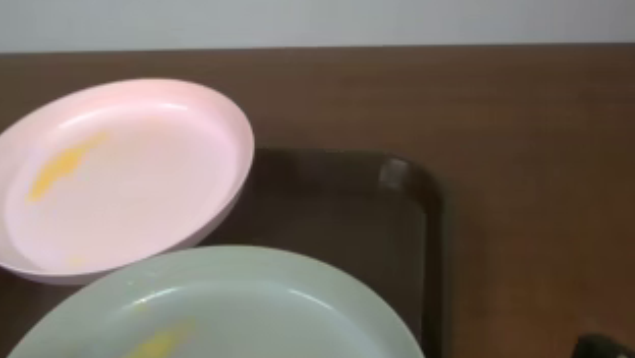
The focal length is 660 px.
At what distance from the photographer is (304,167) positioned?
1.423 ft

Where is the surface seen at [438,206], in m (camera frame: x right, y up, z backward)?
(0.070, -0.015, -0.400)

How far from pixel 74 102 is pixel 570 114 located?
1.180 ft

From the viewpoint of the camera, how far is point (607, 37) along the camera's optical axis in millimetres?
590

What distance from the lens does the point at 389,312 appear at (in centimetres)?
31.2

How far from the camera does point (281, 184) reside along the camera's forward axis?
0.432m

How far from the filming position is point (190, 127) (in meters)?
0.455

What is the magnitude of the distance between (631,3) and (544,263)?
31.5 centimetres

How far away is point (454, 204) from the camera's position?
411 mm

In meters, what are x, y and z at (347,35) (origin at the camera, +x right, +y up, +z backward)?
(0.027, 0.134, -0.613)

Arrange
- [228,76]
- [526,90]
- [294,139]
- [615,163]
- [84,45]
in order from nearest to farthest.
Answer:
1. [615,163]
2. [294,139]
3. [526,90]
4. [228,76]
5. [84,45]

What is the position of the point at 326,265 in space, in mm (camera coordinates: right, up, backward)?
(4, -42, -337)

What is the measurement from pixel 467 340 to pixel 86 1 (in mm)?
487

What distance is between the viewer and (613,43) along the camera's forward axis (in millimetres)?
592

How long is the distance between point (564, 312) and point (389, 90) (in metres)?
0.253

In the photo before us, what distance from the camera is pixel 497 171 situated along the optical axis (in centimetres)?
43.9

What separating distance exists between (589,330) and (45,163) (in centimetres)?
34.0

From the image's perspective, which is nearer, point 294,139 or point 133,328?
point 133,328

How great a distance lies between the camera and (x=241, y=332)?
323 mm

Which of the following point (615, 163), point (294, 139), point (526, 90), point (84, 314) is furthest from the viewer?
point (526, 90)

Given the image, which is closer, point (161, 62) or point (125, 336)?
point (125, 336)

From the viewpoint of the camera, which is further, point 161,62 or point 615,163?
point 161,62

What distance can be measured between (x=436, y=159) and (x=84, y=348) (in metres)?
0.254
